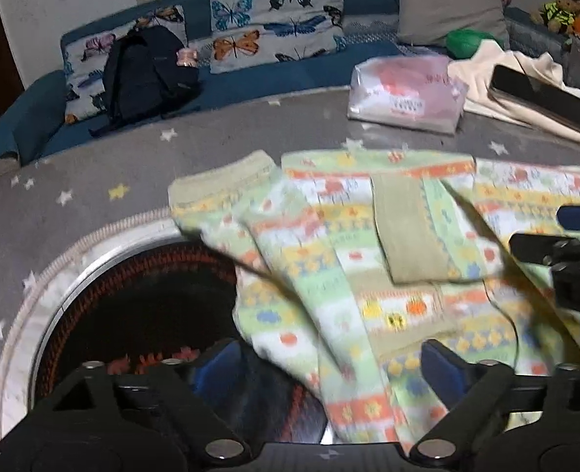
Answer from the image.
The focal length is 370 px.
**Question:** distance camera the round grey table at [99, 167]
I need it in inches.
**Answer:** 15.4 in

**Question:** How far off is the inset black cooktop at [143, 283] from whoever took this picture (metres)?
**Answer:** 0.265 m

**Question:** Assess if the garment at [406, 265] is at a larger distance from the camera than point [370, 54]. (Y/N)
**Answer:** N

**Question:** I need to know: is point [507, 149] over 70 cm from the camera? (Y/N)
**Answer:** N

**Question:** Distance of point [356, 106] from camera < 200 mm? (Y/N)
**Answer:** N

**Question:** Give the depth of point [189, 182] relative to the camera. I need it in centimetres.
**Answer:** 32.2 cm

